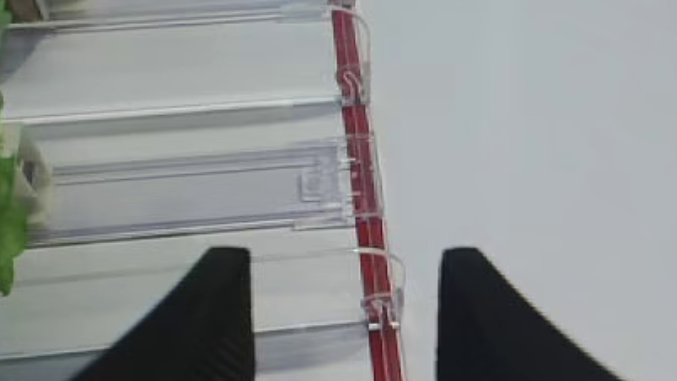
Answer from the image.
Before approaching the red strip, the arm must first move one inch right and five inches down.
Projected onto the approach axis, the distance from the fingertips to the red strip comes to six inches.
